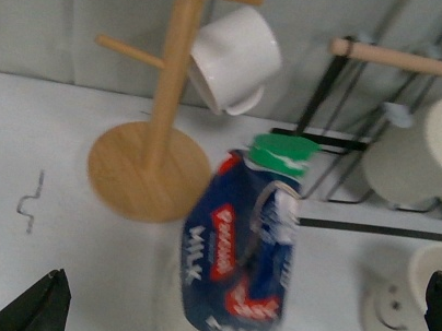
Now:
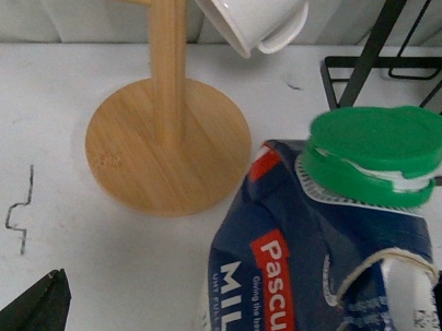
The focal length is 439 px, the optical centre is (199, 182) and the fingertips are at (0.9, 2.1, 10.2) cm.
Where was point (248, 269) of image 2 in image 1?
[208, 229]
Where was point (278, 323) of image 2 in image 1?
[224, 255]
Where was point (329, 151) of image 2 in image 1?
[260, 147]
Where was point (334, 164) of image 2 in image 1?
[262, 152]
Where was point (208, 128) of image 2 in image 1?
[181, 163]
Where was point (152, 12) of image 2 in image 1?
[163, 74]
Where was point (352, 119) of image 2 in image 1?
[272, 136]
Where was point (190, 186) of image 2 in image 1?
[163, 201]
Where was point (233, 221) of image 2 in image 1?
[201, 203]
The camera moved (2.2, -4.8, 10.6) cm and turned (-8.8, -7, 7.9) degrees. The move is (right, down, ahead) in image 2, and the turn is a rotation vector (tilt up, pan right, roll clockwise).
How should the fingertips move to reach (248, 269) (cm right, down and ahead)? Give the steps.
Match in image 1: (208, 229)
Lens distortion: small
Without the rotation = (208, 229) rotated by (8.8, 7, -7.9) degrees = (264, 156)
Shift in y = 156 − 269 = -113 px
Pixels from centre = 156 − 182 = -26 px
Depth = (focal length × move down − pixels from centre × move ahead) / shift = (439 × (-4.8) − (-26) × 10.6) / (-113) = (-2107.2 − (-275.6)) / (-113) = -1831.6 / (-113) = 16.2 cm
Right of the camera = (x − centre x) × depth / focal length = (248 − 199) × 16.2 / 439 = 1.8 cm
Down from the camera = (y − centre y) × depth / focal length = (269 − 182) × 16.2 / 439 = 3.2 cm
From the fingertips = (right, down, depth) − fingertips = (1.8, 3.2, 16.2) − (0.9, 2.1, 10.2) = (0.9, 1.1, 6.0) cm
Between the fingers? no
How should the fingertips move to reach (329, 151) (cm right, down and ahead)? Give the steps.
Match in image 1: (260, 147)
Lens distortion: small
Without the rotation = (260, 147) rotated by (8.8, 7, -7.9) degrees = (308, 64)
Shift in y = 64 − 151 = -87 px
Pixels from centre = 64 − 182 = -118 px
Depth = (focal length × move down − pixels from centre × move ahead) / shift = (439 × (-4.8) − (-118) × 10.6) / (-87) = (-2107.2 − (-1250.8)) / (-87) = -856.4 / (-87) = 9.8 cm
Right of the camera = (x − centre x) × depth / focal length = (329 − 199) × 9.8 / 439 = 2.9 cm
Down from the camera = (y − centre y) × depth / focal length = (151 − 182) × 9.8 / 439 = -0.7 cm
From the fingertips = (right, down, depth) − fingertips = (2.9, -0.7, 9.8) − (0.9, 2.1, 10.2) = (2.0, -2.8, -0.4) cm
Between the fingers? no
